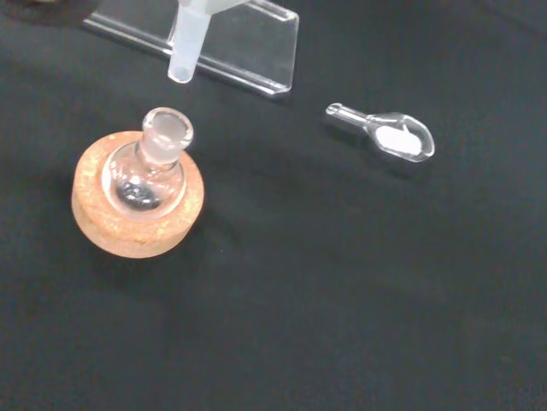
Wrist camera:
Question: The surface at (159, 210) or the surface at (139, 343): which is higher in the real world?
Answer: The surface at (159, 210).

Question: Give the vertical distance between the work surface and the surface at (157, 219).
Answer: 2.8 cm.

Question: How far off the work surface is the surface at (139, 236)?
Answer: 2.7 cm.

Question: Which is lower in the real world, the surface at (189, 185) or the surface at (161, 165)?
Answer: The surface at (189, 185).

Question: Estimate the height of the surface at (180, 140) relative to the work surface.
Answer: 8.6 cm.

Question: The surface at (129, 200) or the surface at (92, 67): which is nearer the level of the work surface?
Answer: The surface at (92, 67).

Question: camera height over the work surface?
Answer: 32.2 cm.

